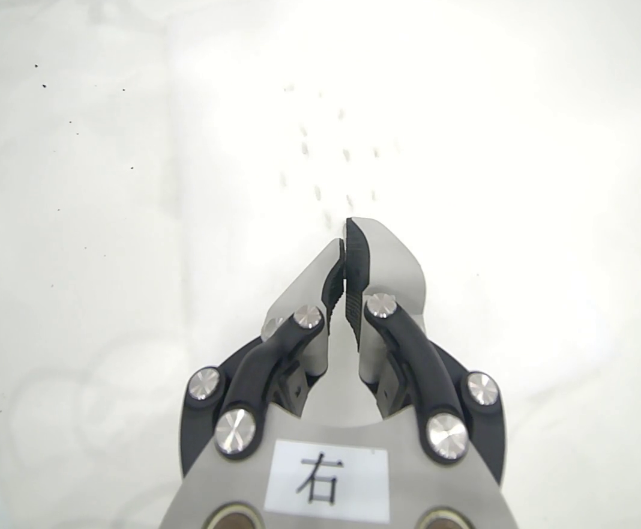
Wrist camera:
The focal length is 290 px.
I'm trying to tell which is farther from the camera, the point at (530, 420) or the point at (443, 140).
the point at (443, 140)
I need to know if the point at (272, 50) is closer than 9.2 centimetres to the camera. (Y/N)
N
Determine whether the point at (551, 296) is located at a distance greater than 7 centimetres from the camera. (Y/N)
Y
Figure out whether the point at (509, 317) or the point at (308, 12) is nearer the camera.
the point at (509, 317)
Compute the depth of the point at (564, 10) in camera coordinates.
18.2 centimetres
